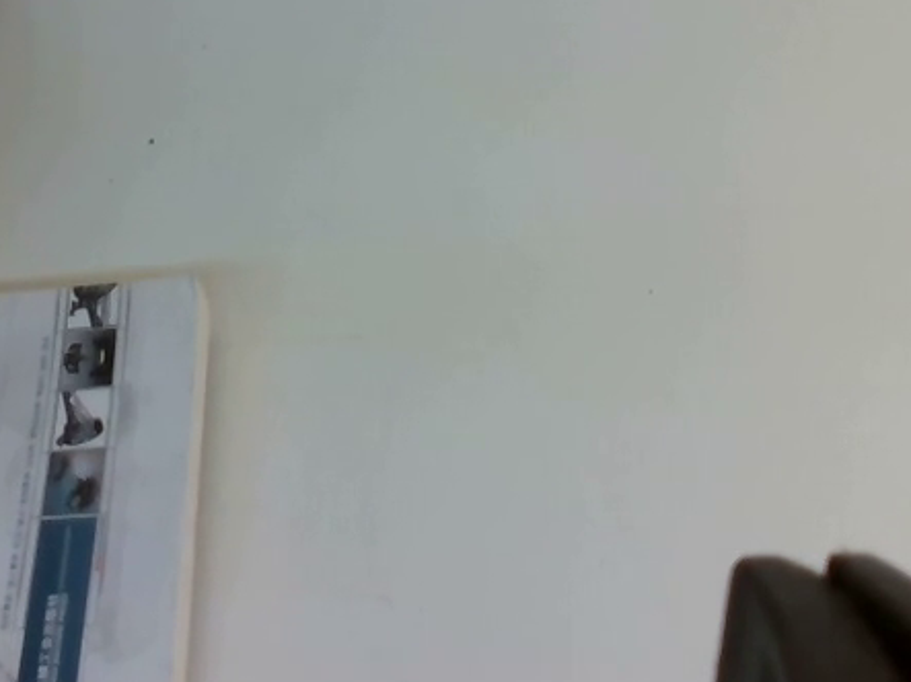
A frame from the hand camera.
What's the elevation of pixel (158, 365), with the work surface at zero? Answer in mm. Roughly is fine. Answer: 26
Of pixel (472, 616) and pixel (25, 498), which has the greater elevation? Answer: pixel (25, 498)
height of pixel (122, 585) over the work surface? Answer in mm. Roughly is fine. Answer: 26
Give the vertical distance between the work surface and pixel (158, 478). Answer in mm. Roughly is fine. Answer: 26
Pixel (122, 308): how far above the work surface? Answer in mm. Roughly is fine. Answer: 28
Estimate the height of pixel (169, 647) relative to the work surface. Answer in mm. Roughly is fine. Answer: 25
